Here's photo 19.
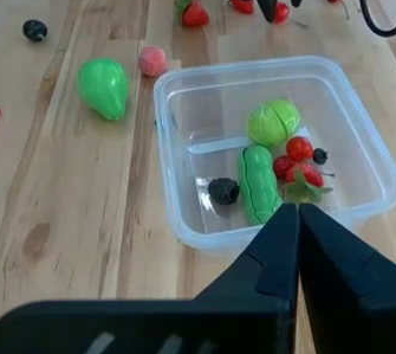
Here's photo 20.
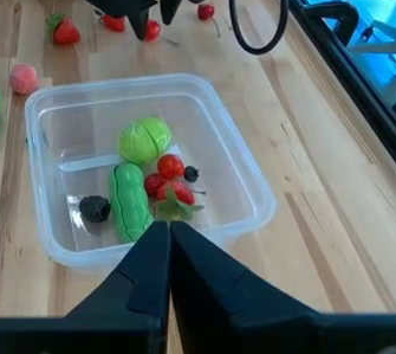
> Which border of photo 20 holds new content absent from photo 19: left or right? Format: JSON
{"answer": "right"}
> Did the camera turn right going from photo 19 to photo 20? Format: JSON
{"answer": "yes"}
